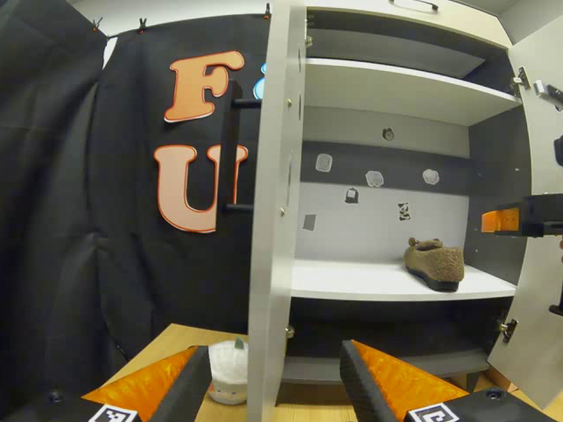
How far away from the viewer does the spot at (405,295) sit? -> 16.9 inches
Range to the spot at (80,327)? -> 29.9 inches
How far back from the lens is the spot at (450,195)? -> 28.1 inches
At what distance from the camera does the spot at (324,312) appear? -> 26.5 inches
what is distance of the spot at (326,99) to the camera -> 26.9 inches
